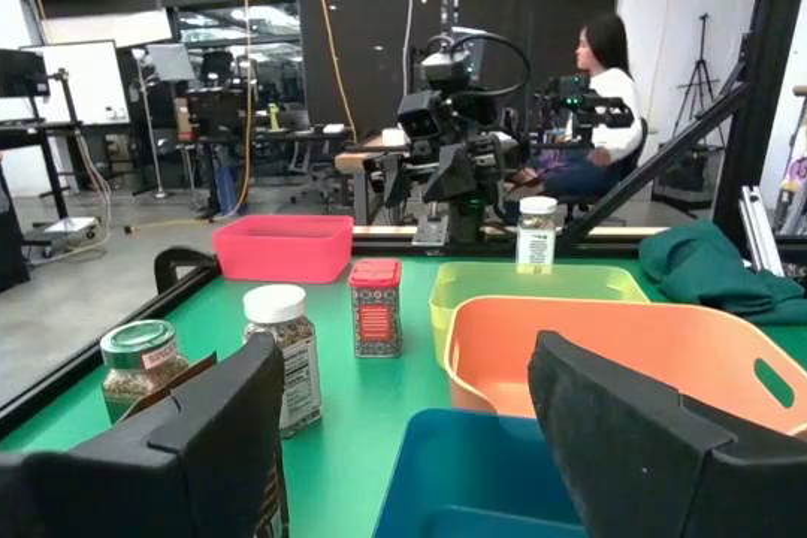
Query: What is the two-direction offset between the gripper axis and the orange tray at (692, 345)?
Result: right 253mm; down 128mm
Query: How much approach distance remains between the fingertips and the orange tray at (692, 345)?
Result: roughly 242mm
